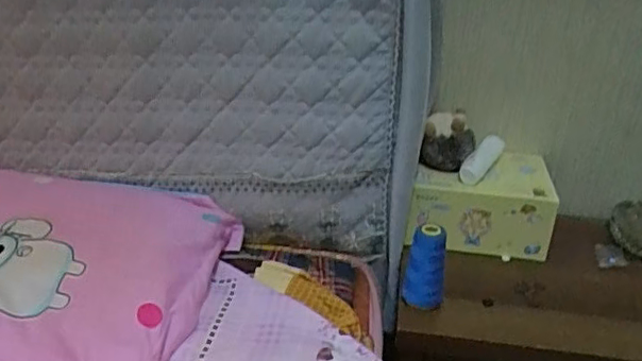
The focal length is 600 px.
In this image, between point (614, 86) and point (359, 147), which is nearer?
point (359, 147)

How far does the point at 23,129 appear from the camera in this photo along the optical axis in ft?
2.855

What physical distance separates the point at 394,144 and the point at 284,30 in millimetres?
216

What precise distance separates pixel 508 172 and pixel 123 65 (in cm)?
56.9

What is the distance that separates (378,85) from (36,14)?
46.4 cm

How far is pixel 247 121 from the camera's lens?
829 mm

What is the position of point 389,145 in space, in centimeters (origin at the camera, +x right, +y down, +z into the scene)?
(9.5, -4.8, 82.9)

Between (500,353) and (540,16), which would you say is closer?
(500,353)

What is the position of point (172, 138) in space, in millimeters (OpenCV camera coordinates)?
(-208, -59, 834)

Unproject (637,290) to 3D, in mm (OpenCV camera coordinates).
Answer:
(422, 147, 795)

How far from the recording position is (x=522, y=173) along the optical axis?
0.899 m

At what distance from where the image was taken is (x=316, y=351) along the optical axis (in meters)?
0.690

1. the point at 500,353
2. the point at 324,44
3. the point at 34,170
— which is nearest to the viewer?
the point at 500,353

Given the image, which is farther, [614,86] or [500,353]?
[614,86]

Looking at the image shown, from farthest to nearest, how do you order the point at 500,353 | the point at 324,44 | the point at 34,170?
1. the point at 34,170
2. the point at 324,44
3. the point at 500,353

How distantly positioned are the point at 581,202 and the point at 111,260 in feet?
2.323

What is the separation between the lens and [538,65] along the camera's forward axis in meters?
0.942

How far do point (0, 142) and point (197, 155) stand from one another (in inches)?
11.49

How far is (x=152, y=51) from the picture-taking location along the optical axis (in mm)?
779

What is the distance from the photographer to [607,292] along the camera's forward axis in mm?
792

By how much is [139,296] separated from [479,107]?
0.567 m

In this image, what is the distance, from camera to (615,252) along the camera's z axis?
0.868m

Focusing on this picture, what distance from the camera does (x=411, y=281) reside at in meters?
0.741
